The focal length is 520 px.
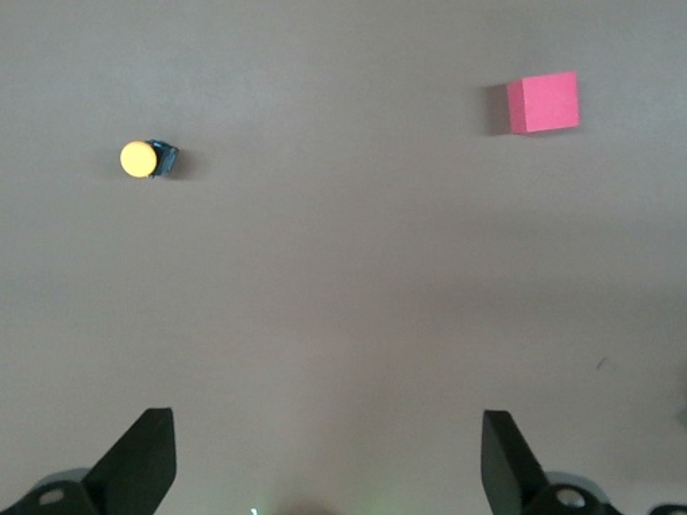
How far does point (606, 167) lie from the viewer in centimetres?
63.2

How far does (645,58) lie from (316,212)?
1.436ft

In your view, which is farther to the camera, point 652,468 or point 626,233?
point 652,468

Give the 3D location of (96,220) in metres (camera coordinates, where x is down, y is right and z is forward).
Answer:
(-0.047, -0.312, 0.668)

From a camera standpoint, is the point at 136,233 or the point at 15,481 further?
the point at 15,481

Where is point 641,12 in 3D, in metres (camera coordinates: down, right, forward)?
(-0.288, 0.351, 0.591)

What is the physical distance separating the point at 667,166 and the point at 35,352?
2.793 feet

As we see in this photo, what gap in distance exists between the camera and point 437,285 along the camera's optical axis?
67.2cm

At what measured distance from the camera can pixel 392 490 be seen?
2.428 ft

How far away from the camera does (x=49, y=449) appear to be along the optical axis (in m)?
0.743

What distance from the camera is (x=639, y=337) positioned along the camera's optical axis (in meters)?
0.679

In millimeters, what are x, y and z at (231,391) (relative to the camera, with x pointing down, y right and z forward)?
(181, -150, 715)

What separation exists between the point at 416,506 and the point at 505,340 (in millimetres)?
273

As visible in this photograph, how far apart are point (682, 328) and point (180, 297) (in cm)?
66.1

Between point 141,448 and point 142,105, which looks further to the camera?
point 142,105

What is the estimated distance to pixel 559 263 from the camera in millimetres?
661

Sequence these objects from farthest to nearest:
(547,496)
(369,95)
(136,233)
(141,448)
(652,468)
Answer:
1. (652,468)
2. (136,233)
3. (369,95)
4. (141,448)
5. (547,496)

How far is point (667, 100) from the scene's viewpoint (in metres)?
0.612

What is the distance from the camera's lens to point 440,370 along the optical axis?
698 millimetres

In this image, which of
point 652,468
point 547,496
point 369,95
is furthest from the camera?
point 652,468

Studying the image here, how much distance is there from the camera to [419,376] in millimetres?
701

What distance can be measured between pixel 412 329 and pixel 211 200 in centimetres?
30.6

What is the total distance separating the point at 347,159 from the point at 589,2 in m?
0.338
